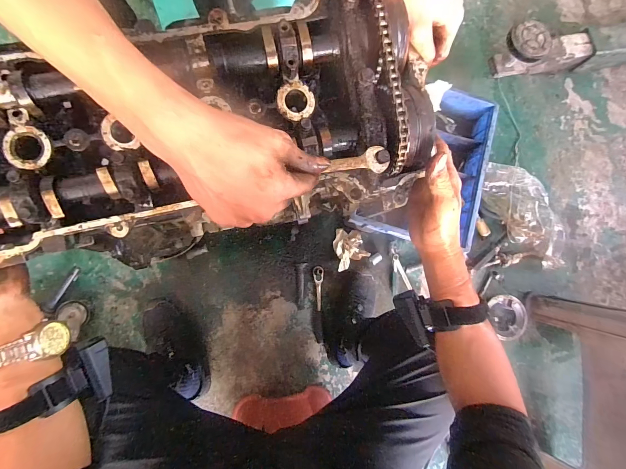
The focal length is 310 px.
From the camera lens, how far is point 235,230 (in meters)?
0.809

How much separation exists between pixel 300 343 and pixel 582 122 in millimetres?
1091

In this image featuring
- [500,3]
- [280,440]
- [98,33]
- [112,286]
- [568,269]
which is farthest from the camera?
[500,3]

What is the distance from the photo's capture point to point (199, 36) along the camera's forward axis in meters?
0.312

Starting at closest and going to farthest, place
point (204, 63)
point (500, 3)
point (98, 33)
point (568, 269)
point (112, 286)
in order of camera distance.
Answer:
1. point (98, 33)
2. point (204, 63)
3. point (112, 286)
4. point (568, 269)
5. point (500, 3)

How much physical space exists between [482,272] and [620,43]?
78.0cm

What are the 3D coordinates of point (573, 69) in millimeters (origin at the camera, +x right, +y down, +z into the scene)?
(822, -523, 984)

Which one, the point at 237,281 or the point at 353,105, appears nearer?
the point at 353,105

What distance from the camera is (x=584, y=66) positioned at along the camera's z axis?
95.9cm

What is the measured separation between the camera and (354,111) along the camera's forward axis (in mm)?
327

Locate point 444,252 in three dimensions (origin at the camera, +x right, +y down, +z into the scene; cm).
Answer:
(14.7, 2.0, 34.9)

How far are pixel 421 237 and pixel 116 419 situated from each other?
1.424 feet

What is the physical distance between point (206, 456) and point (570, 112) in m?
1.305

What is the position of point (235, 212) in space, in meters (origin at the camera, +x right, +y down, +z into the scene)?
(-0.060, -0.017, 0.241)

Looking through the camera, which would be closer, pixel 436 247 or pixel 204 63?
pixel 204 63

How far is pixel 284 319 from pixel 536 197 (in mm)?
753

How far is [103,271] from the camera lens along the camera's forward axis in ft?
2.559

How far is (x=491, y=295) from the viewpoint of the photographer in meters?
0.871

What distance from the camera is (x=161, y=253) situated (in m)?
0.746

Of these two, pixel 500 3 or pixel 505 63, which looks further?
pixel 500 3

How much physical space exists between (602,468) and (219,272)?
95.4cm

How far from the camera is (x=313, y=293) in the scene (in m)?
0.814

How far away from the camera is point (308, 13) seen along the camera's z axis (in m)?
0.327
